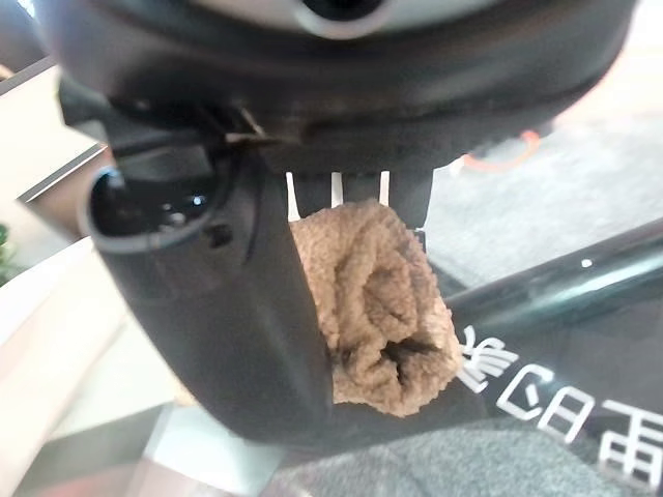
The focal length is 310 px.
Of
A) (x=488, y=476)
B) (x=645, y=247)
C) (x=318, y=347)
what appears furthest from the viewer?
(x=645, y=247)

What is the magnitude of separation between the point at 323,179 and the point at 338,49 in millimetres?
60

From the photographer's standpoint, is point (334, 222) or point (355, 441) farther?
point (355, 441)

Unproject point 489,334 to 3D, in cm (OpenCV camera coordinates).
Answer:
(7.4, 3.6, 14.7)

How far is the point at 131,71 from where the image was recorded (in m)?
0.05

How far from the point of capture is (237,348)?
6.9 centimetres

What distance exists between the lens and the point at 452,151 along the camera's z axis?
61 millimetres

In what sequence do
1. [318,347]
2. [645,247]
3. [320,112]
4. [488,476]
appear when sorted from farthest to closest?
[645,247], [488,476], [318,347], [320,112]

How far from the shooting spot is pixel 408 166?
6.7 cm

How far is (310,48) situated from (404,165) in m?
0.03

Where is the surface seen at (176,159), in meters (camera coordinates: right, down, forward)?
(-0.027, -0.017, 0.055)

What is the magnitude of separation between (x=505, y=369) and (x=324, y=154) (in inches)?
4.95

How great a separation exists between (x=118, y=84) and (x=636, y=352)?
177mm

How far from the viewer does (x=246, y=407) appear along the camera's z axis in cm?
8.0

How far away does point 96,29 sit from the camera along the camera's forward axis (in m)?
0.04

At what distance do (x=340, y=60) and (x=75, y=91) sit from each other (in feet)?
0.14

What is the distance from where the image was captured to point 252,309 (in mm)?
64

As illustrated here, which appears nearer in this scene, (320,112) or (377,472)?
(320,112)

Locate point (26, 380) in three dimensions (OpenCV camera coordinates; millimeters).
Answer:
(-229, 92, 233)

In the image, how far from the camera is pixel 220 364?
71mm

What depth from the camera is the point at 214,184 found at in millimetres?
57

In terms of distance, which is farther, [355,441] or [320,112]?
[355,441]

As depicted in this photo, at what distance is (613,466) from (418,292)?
0.287 feet
